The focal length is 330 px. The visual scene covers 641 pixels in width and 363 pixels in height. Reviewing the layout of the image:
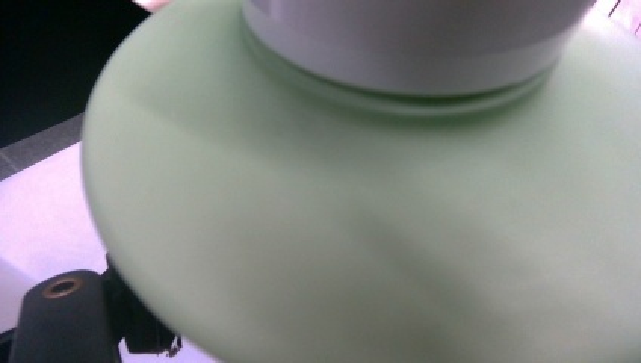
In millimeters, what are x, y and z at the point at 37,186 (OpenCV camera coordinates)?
(-307, 6, 354)

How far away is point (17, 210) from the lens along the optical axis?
334 mm

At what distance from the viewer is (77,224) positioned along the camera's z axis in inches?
12.91

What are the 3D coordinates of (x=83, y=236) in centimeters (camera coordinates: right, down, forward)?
(-23.2, 5.5, 32.1)

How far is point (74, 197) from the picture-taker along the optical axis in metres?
0.348

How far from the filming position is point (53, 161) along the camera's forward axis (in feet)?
1.238

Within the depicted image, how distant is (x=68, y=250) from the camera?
0.311 meters

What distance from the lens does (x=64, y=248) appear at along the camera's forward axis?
0.311 m

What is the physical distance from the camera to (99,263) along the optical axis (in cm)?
30.4

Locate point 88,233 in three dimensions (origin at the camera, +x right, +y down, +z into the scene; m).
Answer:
(-0.229, 0.052, 0.322)

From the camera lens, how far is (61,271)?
298 millimetres

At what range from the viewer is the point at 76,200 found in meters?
0.346
